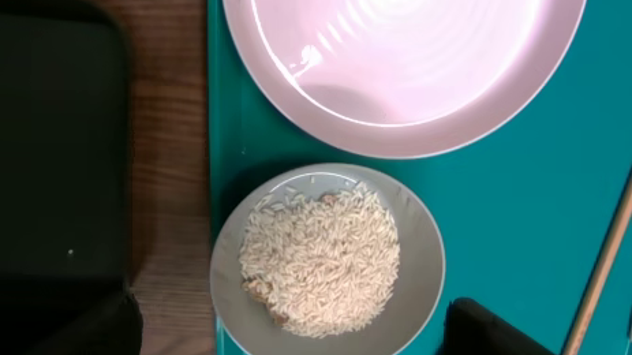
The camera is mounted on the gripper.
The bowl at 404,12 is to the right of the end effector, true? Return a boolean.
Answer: True
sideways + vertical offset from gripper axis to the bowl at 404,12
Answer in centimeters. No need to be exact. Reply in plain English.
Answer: To line the gripper up with the bowl at 404,12 in its own frame, it should move 6 centimeters to the right and 4 centimeters up.
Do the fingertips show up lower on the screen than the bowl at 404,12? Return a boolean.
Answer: True.
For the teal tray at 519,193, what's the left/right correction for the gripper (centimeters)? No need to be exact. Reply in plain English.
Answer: To line the gripper up with the teal tray at 519,193, it needs to move 14 centimeters to the right.
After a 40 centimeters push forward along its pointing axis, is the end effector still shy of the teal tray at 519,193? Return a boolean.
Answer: False
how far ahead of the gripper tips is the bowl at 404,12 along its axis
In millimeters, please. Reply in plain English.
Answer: Measured along the approach axis, the fingertips are short of the bowl at 404,12 by 177 millimeters.
